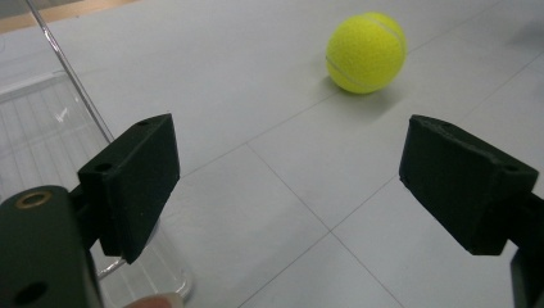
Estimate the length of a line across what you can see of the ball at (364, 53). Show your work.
True size: about 6.4 cm
Endpoints: (326, 53), (406, 53)
Size in pixels = 406 - 326 = 80 px
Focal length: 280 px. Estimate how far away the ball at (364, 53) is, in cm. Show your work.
Distance = focal length * true size / size in pixels = 280 * 6.4 / 80 = 22.4 cm
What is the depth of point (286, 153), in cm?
21.1
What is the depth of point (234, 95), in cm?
25.2
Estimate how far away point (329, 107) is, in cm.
24.7
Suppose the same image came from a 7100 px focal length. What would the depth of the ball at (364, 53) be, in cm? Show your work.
Distance = focal length * true size / size in pixels = 7100 * 6.4 / 80 = 568.0 cm
